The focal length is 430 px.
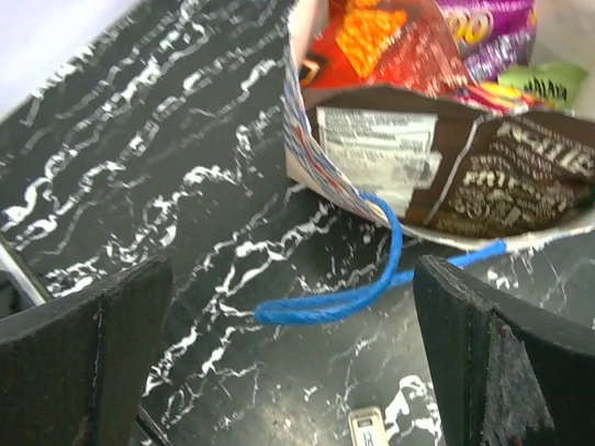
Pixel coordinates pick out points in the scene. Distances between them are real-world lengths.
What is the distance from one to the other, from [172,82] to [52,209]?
0.207m

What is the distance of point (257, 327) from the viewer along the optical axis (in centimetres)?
44.6

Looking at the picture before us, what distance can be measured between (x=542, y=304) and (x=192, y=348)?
35.3 cm

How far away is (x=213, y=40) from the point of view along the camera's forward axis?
0.545 m

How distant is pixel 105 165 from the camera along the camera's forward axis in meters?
0.520

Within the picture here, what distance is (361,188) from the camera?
0.294 meters

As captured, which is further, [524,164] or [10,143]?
[10,143]

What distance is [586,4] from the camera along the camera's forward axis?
339mm

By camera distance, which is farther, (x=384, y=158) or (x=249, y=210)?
(x=249, y=210)

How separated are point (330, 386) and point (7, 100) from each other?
53.1 centimetres

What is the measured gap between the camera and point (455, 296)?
10.7 cm

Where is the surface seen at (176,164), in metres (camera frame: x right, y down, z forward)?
(-0.141, -0.068, 0.507)

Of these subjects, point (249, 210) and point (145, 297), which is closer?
point (145, 297)

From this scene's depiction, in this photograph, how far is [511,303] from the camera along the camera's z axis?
9.5 centimetres

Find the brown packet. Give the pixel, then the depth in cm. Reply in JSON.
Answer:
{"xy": [514, 178], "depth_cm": 25.5}

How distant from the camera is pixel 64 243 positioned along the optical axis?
1.644 ft

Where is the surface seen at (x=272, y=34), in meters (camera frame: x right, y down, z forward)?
(-0.031, -0.235, 0.535)

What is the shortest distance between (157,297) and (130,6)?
57.1 cm

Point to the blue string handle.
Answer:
[349,293]
